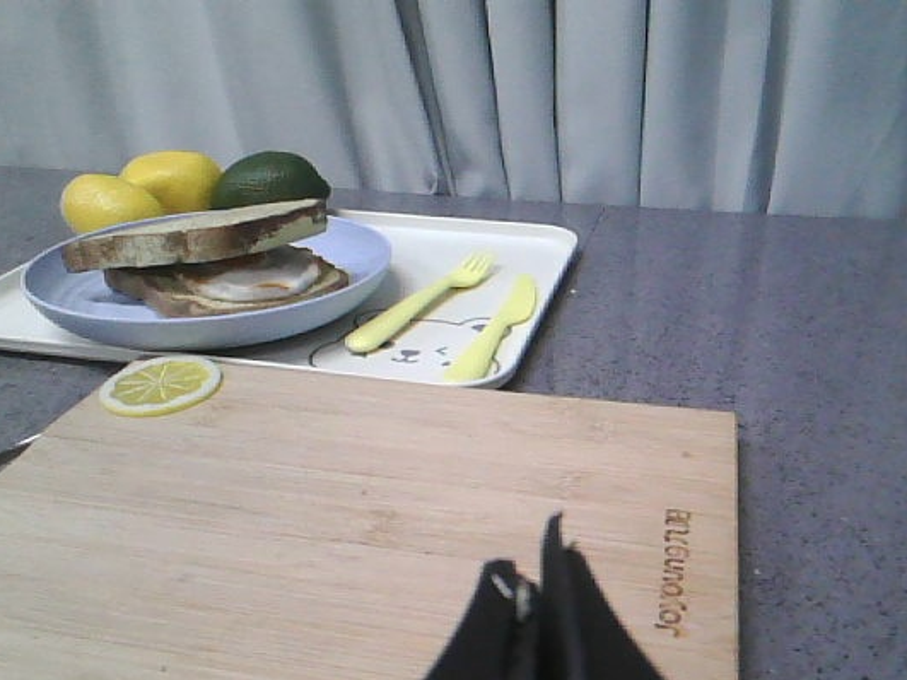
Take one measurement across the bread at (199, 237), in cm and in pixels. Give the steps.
Physical size ≈ 16.4 cm
Edge pixels: (62, 255), (326, 221)
Size in the image = sqrt((326 - 62)^2 + (255 - 221)^2) = 266 px
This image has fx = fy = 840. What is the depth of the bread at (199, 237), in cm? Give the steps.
Distance from the camera = focal length * physical size / size in the image = 840 * 16.4 / 266 = 51.8 cm
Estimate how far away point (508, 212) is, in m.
0.750
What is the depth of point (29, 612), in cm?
30.8
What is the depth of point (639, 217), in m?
0.732
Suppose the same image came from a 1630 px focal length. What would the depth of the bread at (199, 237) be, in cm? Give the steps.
Distance from the camera = focal length * physical size / size in the image = 1630 * 16.4 / 266 = 100.5 cm
